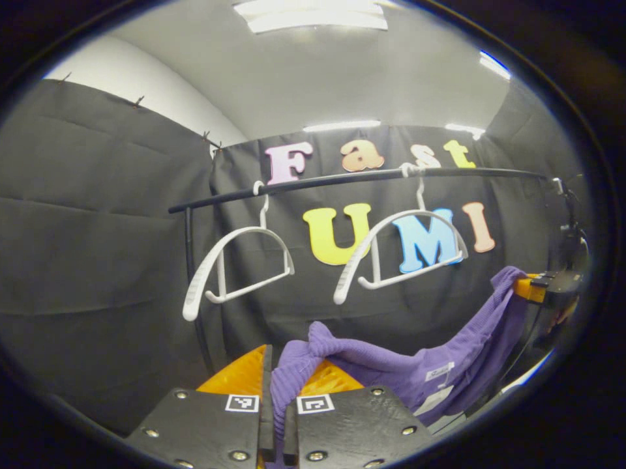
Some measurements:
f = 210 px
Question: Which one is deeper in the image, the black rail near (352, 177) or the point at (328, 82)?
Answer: point at (328, 82)

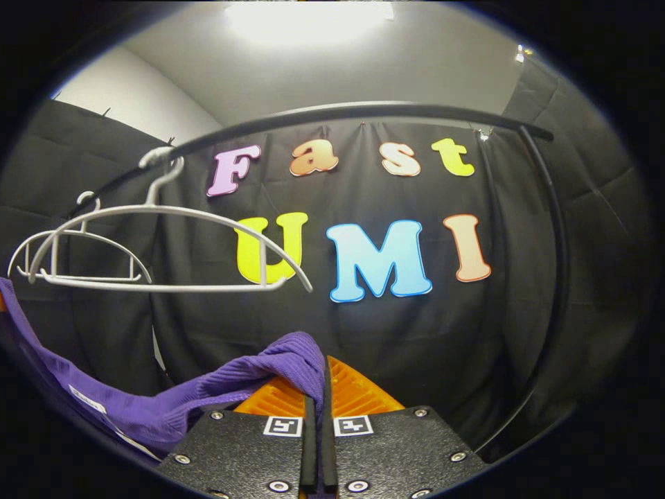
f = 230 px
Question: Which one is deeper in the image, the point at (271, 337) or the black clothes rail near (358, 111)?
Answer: point at (271, 337)

